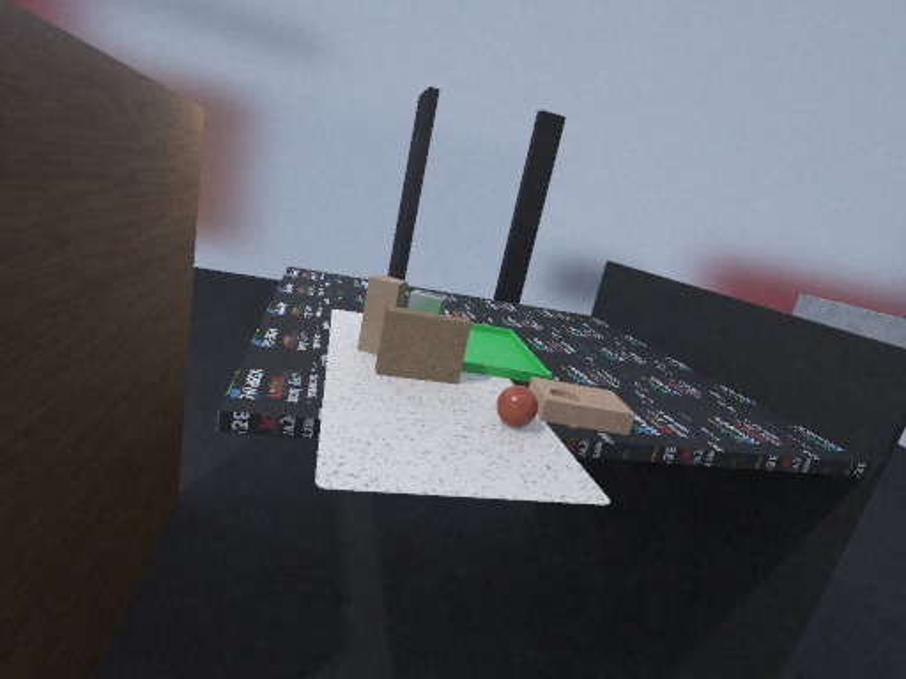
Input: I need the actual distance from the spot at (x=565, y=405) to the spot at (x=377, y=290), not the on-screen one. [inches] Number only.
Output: 14
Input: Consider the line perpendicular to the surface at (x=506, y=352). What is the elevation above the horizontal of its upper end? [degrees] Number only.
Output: 89
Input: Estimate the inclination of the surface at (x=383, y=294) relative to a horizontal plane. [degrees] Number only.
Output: 90
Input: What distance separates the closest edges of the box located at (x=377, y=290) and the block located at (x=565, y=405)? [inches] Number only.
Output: 10
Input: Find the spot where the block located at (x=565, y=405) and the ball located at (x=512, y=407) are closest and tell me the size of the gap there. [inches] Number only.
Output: 1
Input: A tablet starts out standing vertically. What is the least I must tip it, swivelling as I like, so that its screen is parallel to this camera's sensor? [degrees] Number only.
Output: 15
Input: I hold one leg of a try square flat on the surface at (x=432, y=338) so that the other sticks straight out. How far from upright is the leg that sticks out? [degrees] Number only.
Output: 90
